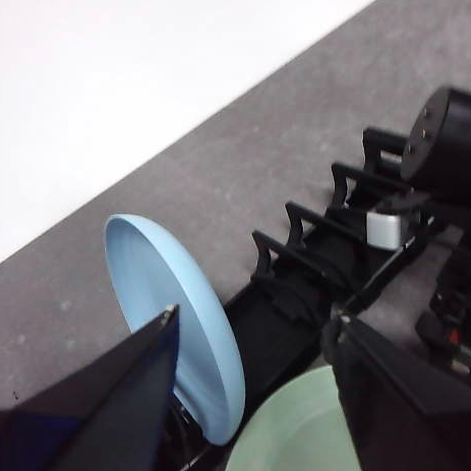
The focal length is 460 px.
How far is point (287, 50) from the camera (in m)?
0.892
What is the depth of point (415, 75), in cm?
71.5
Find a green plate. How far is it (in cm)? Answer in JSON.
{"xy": [298, 430], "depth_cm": 39.3}
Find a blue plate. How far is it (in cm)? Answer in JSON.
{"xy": [156, 275], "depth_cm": 41.0}
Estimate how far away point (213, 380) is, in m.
0.388
